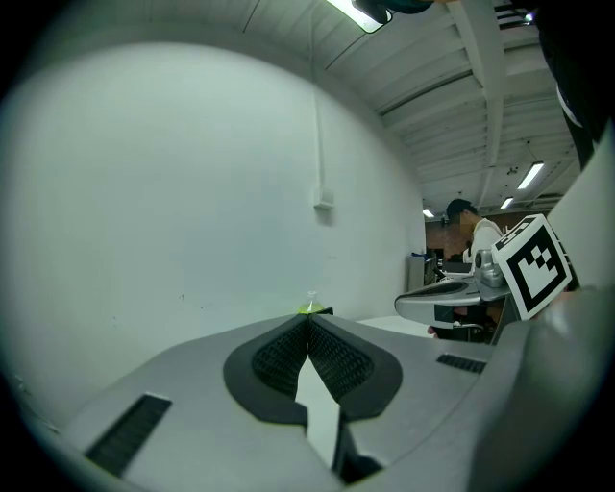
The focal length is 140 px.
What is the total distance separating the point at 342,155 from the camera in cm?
77.3

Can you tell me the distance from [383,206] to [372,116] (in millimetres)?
1010

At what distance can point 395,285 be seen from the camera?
3.583 feet

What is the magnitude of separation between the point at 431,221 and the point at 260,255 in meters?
6.536

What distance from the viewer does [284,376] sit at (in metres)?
0.070

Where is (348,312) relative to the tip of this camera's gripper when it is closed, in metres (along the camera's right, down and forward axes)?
(0.219, 0.323, 0.625)

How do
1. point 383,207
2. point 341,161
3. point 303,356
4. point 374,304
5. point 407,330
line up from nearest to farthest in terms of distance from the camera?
point 303,356, point 407,330, point 341,161, point 374,304, point 383,207

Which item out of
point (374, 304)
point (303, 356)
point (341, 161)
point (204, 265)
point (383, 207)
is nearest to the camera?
point (303, 356)

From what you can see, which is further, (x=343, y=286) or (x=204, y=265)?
(x=343, y=286)

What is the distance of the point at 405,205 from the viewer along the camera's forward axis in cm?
132.3

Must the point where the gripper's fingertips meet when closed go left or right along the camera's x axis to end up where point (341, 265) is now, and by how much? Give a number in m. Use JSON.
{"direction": "right", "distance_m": 0.168}

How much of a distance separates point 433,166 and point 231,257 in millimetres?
3379

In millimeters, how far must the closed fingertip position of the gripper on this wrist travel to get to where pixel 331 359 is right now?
41

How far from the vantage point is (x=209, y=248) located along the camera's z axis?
403mm

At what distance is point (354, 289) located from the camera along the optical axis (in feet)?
2.523

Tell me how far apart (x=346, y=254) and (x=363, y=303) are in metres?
0.348

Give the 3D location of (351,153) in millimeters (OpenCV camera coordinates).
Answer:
(286, -588, 826)

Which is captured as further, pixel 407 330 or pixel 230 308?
pixel 407 330

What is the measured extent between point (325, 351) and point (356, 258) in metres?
0.762

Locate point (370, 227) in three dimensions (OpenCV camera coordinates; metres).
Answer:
(0.410, -0.110, 0.888)

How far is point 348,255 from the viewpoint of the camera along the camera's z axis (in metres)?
0.750

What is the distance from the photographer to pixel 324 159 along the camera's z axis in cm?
68.4

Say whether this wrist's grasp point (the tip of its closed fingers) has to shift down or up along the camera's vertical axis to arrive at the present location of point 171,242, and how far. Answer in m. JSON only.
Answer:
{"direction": "up", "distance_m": 0.058}

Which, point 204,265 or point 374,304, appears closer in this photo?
point 204,265

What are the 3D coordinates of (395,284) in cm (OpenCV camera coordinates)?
(74.7, 34.4, 109.3)

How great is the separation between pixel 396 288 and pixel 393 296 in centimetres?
7.9

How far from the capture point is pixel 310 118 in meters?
0.651
